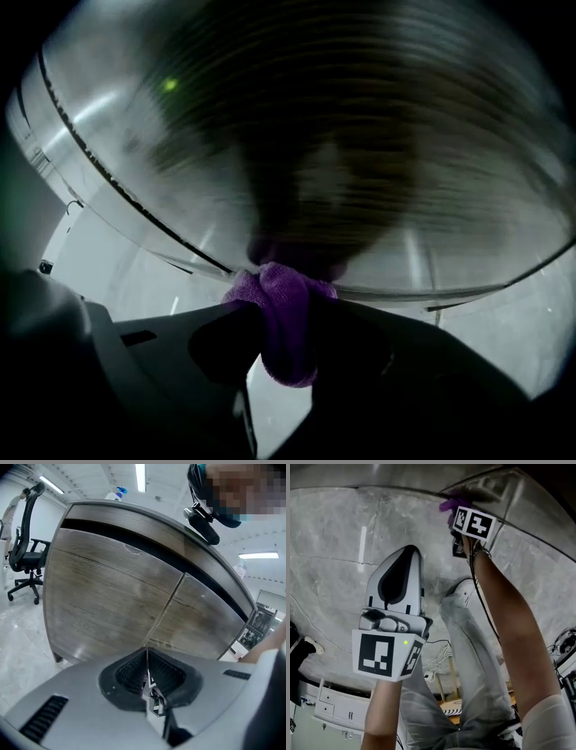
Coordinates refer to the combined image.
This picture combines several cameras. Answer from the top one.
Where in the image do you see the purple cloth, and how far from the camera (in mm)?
(281, 309), 86 mm

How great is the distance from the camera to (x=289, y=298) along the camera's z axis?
0.088 metres
